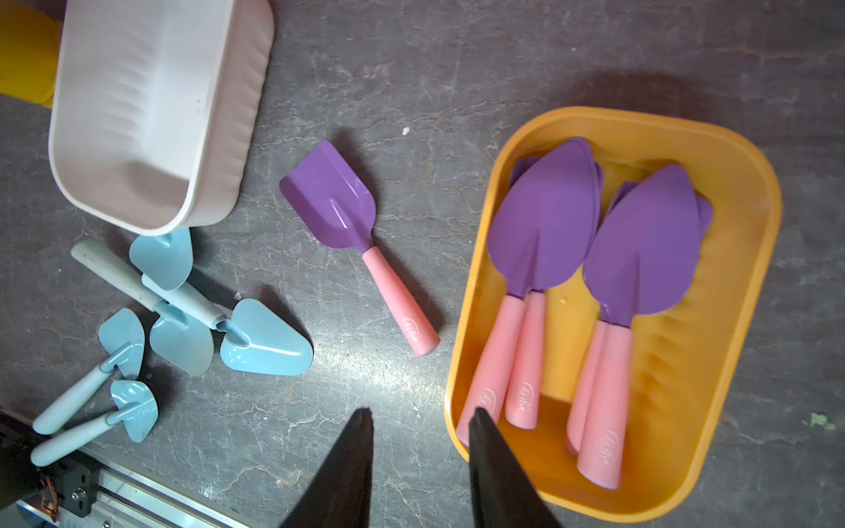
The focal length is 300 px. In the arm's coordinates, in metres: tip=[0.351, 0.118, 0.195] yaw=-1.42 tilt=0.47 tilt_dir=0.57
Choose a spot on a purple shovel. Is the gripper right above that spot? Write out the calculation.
Purple shovel: at (324, 191)
Where the gripper would land: (459, 309)
Gap right in the image ≈ -0.130 m
Gap up in the image ≈ 0.103 m
Image right, in the arm's axes = (cos(yaw), sin(yaw)) = (cos(-1.42), sin(-1.42)) = (0.150, -0.989)
Image up, in the arm's axes = (-sin(yaw), cos(yaw)) = (0.989, 0.150)
Move = gap right × image right + gap up × image up = -0.130 × (0.150, -0.989) + 0.103 × (0.989, 0.150) = (0.082, 0.144) m
Goal = tip + move = (0.351, 0.118) + (0.082, 0.144) = (0.433, 0.262) m
Length of the move = √(0.082² + 0.144²) = 0.166 m
Lined up (within 0.02 m)? 0.166 ≥ 0.02, so no
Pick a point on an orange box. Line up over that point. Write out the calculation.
Orange box: at (688, 342)
Where the gripper would land: (459, 309)
Gap right in the image ≈ 0.165 m
Gap up in the image ≈ -0.009 m
Image right, in the arm's axes = (cos(yaw), sin(yaw)) = (cos(-1.42), sin(-1.42)) = (0.150, -0.989)
Image up, in the arm's axes = (-sin(yaw), cos(yaw)) = (0.989, 0.150)
Move = gap right × image right + gap up × image up = 0.165 × (0.150, -0.989) + (-0.009) × (0.989, 0.150) = (0.016, -0.165) m
Goal = tip + move = (0.351, 0.118) + (0.016, -0.165) = (0.367, -0.047) m
Length of the move = √(0.016² + (-0.165)²) = 0.166 m
Already lined up (within 0.02 m)? 0.166 ≥ 0.02, so no
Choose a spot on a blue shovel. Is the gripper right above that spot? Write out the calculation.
Blue shovel: at (136, 411)
Where the gripper would land: (459, 309)
Gap right in the image ≈ -0.376 m
Gap up in the image ≈ -0.130 m
Image right, in the arm's axes = (cos(yaw), sin(yaw)) = (cos(-1.42), sin(-1.42)) = (0.150, -0.989)
Image up, in the arm's axes = (-sin(yaw), cos(yaw)) = (0.989, 0.150)
Move = gap right × image right + gap up × image up = -0.376 × (0.150, -0.989) + (-0.130) × (0.989, 0.150) = (-0.185, 0.352) m
Goal = tip + move = (0.351, 0.118) + (-0.185, 0.352) = (0.166, 0.470) m
Length of the move = √((-0.185)² + 0.352²) = 0.398 m
Lined up (within 0.02 m)? 0.398 ≥ 0.02, so no
